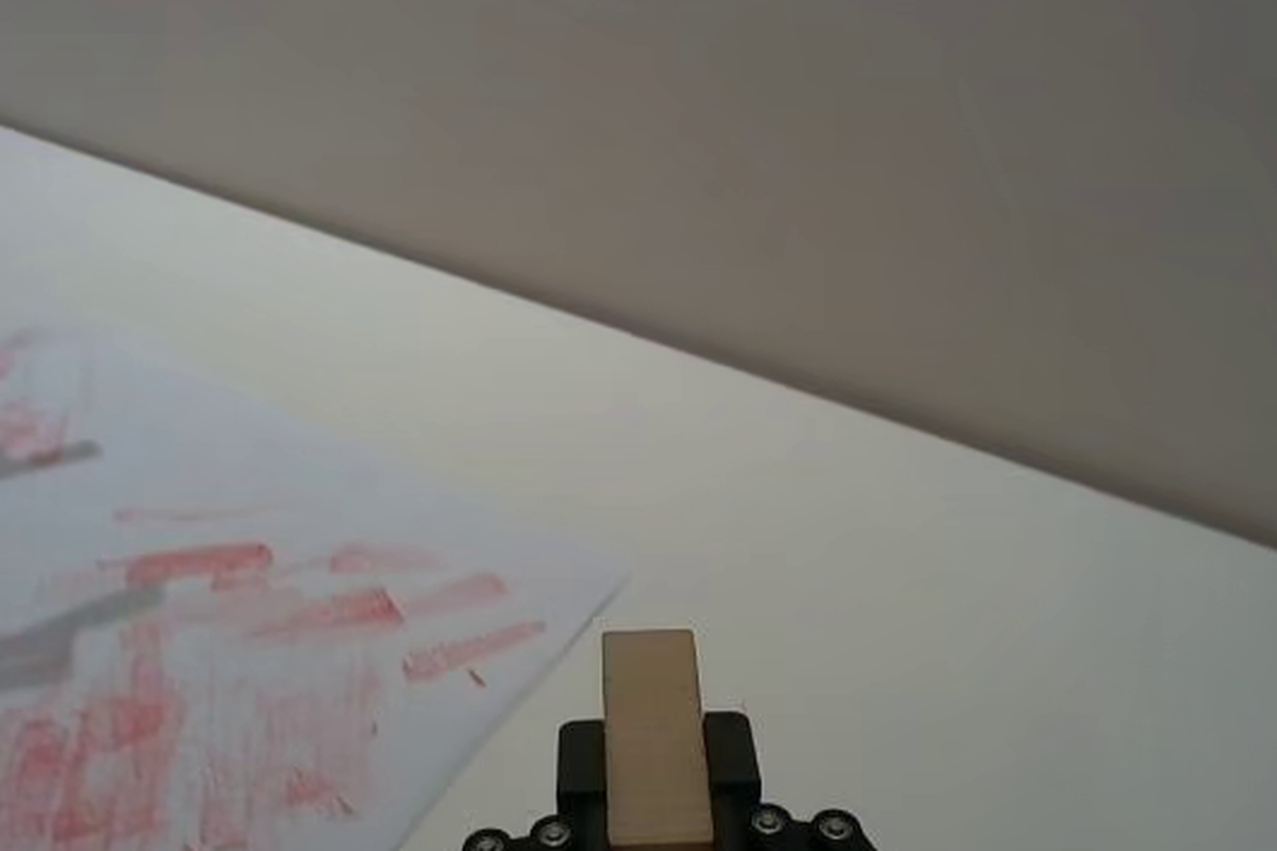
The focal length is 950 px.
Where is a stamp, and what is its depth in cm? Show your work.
Position in the image: (656, 758)
Edges: (607, 779), (710, 774)
Apparent size = √((710 - 607)² + (779 - 774)²) = 103 px
Actual size ≈ 1.7 cm
Distance = focal length × actual size / apparent size = 950 × 1.7 / 103 = 15.7 cm
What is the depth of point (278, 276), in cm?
43.9
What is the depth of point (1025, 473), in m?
0.350
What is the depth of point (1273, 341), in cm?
29.5
